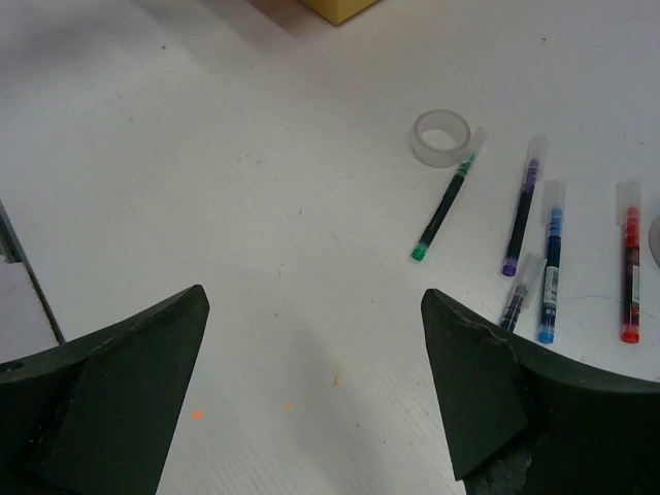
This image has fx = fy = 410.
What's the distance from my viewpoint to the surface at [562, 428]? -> Approximately 6.2 cm
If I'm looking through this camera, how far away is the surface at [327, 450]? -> Approximately 25.8 cm
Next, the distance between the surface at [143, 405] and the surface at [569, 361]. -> Approximately 10.0 cm
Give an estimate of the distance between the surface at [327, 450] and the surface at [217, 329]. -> Approximately 11.4 cm
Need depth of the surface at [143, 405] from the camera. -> Approximately 10.1 cm
